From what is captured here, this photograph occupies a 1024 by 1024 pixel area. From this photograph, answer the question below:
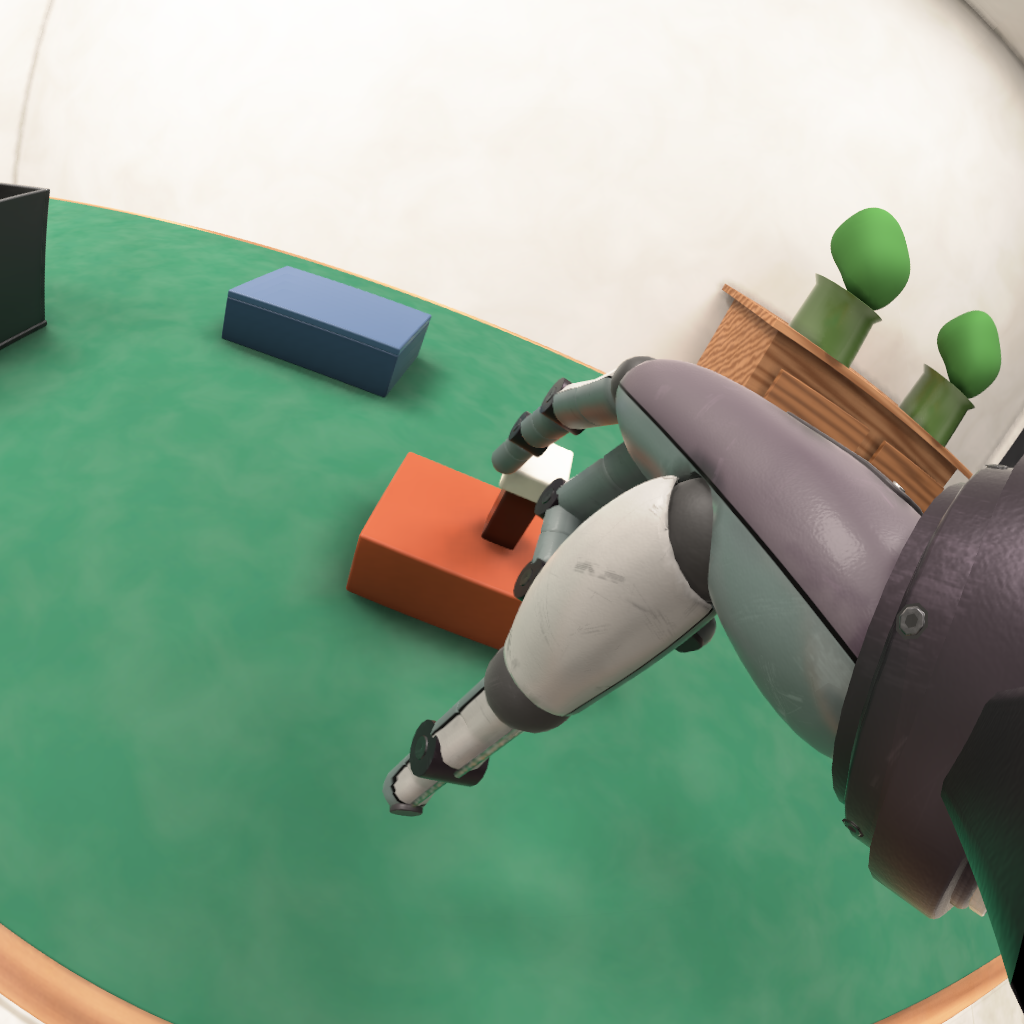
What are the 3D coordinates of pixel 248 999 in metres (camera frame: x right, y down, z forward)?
(-0.094, 0.174, 0.107)

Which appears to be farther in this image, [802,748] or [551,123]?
[551,123]

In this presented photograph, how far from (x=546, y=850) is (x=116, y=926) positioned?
189 millimetres

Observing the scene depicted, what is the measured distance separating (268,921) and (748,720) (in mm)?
316

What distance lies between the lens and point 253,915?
135mm

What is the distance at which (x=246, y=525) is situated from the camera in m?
0.280

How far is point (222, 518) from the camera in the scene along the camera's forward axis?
27.5 cm

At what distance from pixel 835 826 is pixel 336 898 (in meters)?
0.321

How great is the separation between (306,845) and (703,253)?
215.8 centimetres

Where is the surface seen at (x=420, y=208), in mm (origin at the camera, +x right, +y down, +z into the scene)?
(-363, -1203, 1780)

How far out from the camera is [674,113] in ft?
4.796

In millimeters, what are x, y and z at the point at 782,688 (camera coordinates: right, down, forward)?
(37, 24, 62)

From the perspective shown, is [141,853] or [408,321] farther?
[408,321]

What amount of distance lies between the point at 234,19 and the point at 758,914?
285.9 centimetres

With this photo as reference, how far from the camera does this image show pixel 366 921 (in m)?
0.151

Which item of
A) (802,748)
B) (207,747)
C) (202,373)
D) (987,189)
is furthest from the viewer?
(987,189)

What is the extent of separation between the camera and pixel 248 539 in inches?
10.75

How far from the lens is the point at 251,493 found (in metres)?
0.300

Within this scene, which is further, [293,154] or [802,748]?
[293,154]

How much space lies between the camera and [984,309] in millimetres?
1627

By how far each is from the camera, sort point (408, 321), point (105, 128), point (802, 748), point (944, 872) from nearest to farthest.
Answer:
1. point (944, 872)
2. point (802, 748)
3. point (408, 321)
4. point (105, 128)

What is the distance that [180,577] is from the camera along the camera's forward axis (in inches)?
9.19

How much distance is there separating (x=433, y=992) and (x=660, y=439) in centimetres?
21.2
